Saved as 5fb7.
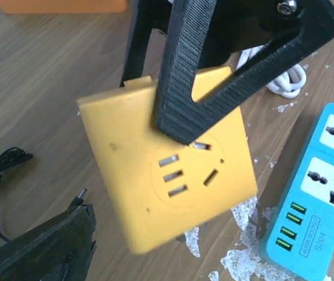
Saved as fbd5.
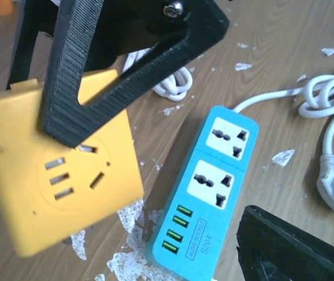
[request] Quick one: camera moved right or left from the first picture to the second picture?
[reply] Right.
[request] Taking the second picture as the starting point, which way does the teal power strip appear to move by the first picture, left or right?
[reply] Right.
